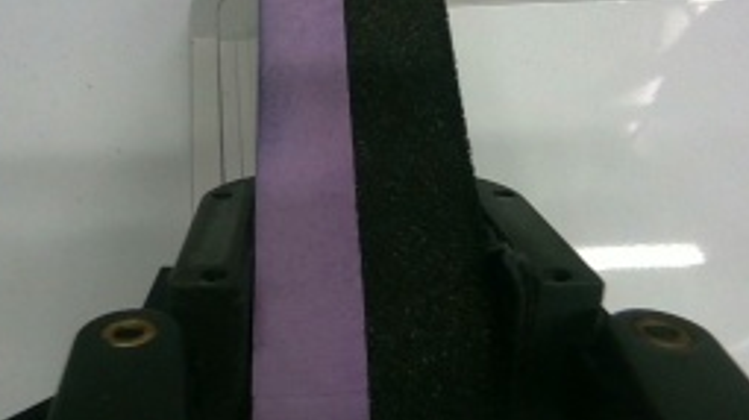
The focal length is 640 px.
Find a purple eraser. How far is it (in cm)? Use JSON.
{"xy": [312, 386], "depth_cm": 7.7}
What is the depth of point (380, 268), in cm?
8.3
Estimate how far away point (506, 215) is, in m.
0.090
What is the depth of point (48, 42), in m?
0.168
